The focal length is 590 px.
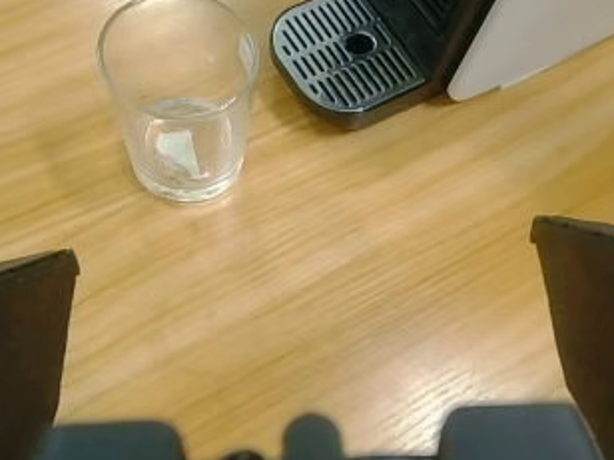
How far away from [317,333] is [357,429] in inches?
2.15

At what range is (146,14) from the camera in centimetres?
29.2

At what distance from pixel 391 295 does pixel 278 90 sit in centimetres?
14.9

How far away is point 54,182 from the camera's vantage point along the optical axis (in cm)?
33.0

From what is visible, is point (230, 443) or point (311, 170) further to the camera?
point (311, 170)

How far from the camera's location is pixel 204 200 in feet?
1.11

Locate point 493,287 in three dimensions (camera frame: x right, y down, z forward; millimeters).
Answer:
(109, 34, 346)

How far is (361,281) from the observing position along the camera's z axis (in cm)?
33.4

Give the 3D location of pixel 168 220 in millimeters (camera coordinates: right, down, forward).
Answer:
(-78, -5, 332)

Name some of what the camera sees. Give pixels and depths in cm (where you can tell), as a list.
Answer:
- drip tray [341, 50]: 37.2 cm
- glass [176, 100]

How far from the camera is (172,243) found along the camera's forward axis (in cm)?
32.6

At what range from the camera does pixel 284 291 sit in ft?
1.06

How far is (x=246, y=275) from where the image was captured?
32.5cm

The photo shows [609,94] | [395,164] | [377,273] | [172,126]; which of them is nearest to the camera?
[172,126]

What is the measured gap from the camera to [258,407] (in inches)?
11.57

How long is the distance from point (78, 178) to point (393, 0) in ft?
0.69

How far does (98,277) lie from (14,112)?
11.4cm

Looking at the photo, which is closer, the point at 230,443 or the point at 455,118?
the point at 230,443
